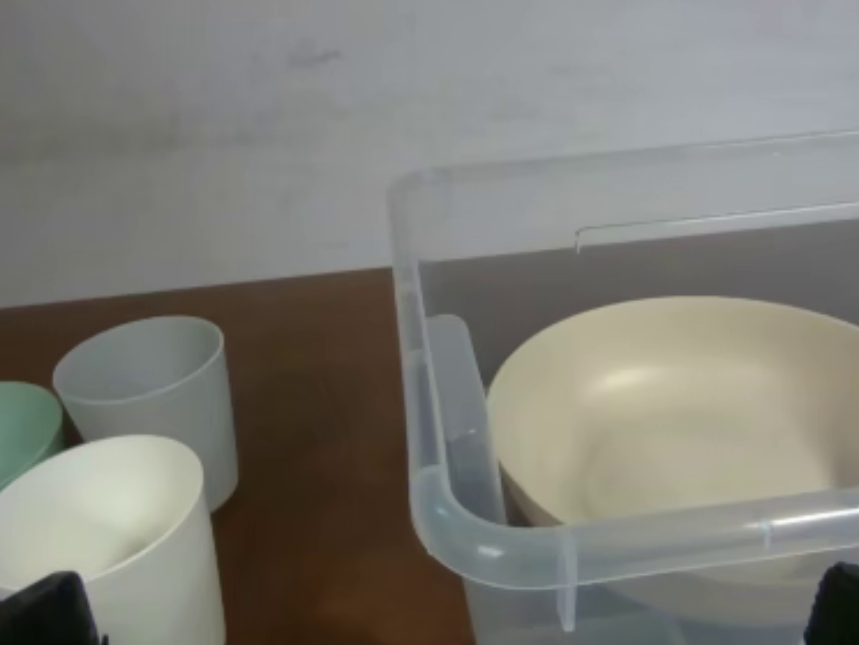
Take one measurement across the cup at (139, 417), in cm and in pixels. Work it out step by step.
Actual span: about 6.5 cm
Edges: (77, 425), (228, 408)
Span in the image = sqrt((228 - 77)^2 + (425 - 408)^2) = 152 px
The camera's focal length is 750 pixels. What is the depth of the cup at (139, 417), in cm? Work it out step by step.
Distance = focal length * actual span / span in the image = 750 * 6.5 / 152 = 32.1 cm
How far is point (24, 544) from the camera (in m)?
0.265
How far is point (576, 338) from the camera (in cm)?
38.4
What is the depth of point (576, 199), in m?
0.388
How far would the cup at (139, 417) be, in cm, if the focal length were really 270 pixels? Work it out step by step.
Distance = focal length * actual span / span in the image = 270 * 6.5 / 152 = 11.5 cm
